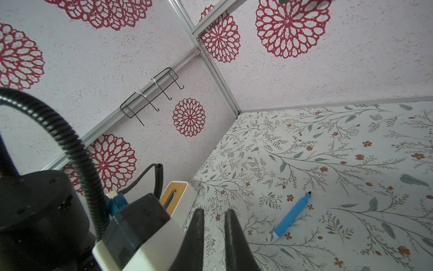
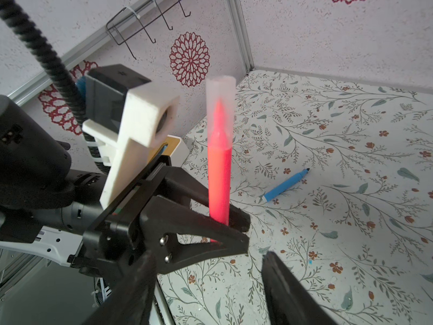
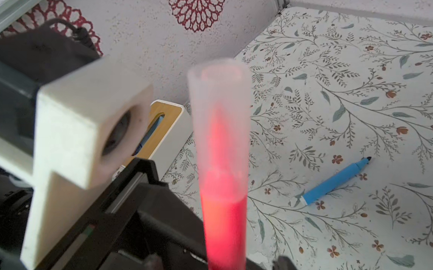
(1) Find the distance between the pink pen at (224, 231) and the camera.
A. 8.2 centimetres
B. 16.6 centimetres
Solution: A
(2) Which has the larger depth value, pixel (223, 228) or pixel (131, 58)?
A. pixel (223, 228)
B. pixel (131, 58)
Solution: B
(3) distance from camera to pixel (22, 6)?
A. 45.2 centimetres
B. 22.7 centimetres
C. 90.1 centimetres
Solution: A
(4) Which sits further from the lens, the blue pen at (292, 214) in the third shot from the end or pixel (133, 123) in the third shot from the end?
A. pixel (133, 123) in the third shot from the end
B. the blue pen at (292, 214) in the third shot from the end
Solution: A
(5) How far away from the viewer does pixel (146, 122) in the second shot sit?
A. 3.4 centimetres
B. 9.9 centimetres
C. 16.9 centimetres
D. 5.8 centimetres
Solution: B
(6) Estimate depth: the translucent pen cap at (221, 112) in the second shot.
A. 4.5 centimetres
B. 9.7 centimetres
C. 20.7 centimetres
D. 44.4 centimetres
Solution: B
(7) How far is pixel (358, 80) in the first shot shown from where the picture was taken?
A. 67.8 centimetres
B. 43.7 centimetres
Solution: B
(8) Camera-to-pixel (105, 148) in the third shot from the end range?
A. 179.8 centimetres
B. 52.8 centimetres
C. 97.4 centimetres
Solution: B
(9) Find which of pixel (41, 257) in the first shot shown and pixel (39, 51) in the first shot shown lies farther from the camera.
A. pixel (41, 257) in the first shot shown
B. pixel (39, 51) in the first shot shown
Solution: B
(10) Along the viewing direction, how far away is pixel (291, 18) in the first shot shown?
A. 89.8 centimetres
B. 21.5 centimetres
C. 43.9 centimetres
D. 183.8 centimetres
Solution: C
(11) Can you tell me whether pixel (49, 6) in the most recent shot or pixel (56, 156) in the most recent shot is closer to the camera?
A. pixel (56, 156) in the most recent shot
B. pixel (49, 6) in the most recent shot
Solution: A
